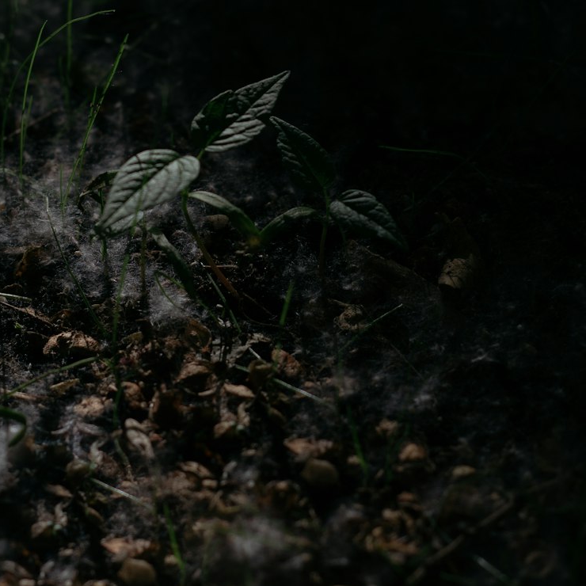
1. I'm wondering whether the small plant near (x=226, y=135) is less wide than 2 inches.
Nope.
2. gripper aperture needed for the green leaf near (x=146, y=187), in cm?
2.3 centimeters.
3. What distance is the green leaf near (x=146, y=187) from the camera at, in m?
0.525 meters.
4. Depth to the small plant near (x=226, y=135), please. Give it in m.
0.555 meters.
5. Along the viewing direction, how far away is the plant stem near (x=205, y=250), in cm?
56.9 centimeters.
